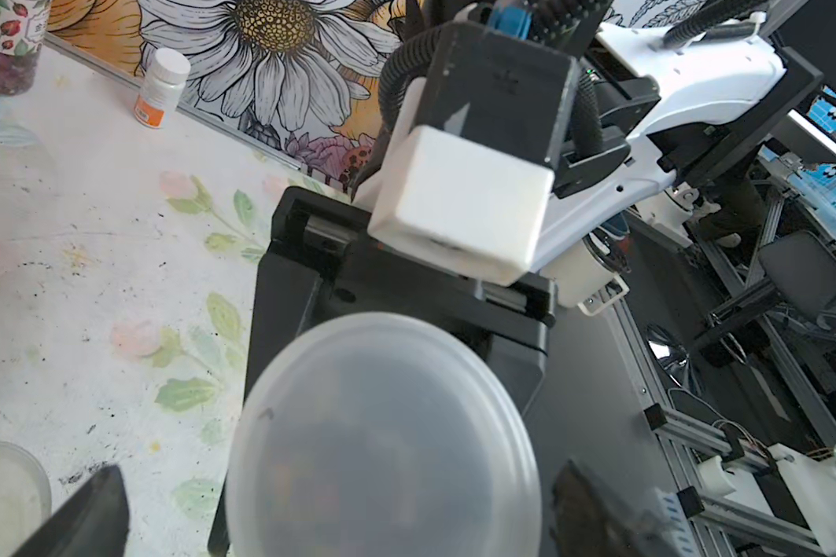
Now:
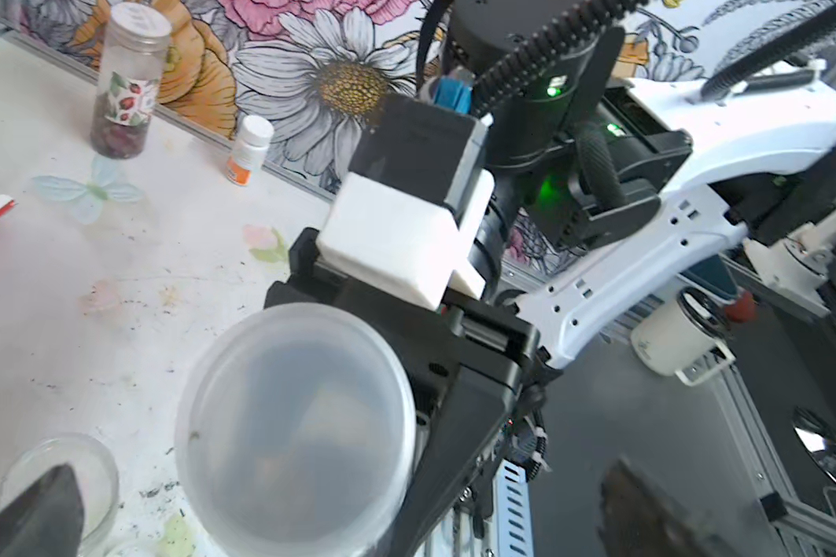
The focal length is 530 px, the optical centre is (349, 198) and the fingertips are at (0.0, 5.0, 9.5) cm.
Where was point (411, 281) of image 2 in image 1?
[514, 261]
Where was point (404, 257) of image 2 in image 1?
[508, 233]
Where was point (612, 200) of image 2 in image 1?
[591, 147]
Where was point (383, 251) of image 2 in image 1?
[480, 227]
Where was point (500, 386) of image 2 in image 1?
[534, 352]
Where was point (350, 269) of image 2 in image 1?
[408, 244]
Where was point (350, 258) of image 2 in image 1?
[431, 236]
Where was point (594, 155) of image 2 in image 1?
[585, 103]
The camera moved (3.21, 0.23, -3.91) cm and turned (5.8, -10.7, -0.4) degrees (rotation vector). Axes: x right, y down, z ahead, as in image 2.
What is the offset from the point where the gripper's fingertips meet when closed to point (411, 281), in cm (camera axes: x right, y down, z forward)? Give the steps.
Same point in image 1: (514, 261)
Lens distortion: small
With the camera's turn undone = (514, 261) rotated by (-5.8, 10.7, 0.4) degrees = (634, 326)
Shift in x = 634 − 411 = 223 px
Pixels from centre = 634 − 349 = 285 px
Depth = (focal length × move right − pixels from centre × move ahead) / shift = (530 × 3.21 − 285 × (-3.91)) / 223 = (1701.3 − (-1114.35)) / 223 = 2815.65 / 223 = 12.6 cm
Right of the camera = (x − centre x) × depth / focal length = (411 − 349) × 12.6 / 530 = 1.5 cm
Down from the camera = (y − centre y) × depth / focal length = (281 − 198) × 12.6 / 530 = 2.0 cm
From the fingertips = (right, down, depth) − fingertips = (1.5, 2.0, 12.6) − (0.0, 5.0, 9.5) = (1.5, -3.0, 3.1) cm
Between the fingers? no
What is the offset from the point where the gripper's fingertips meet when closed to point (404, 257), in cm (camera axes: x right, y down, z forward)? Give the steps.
Same point in image 1: (508, 233)
Lens distortion: small
With the camera's turn undone = (508, 233) rotated by (-5.8, 10.7, 0.4) degrees = (626, 294)
Shift in x = 626 − 404 = 222 px
Pixels from centre = 626 − 349 = 277 px
Depth = (focal length × move right − pixels from centre × move ahead) / shift = (530 × 3.21 − 277 × (-3.91)) / 222 = (1701.3 − (-1083.07)) / 222 = 2784.37 / 222 = 12.5 cm
Right of the camera = (x − centre x) × depth / focal length = (404 − 349) × 12.5 / 530 = 1.3 cm
Down from the camera = (y − centre y) × depth / focal length = (257 − 198) × 12.5 / 530 = 1.4 cm
From the fingertips = (right, down, depth) − fingertips = (1.3, 1.4, 12.5) − (0.0, 5.0, 9.5) = (1.3, -3.6, 3.0) cm
Between the fingers? no
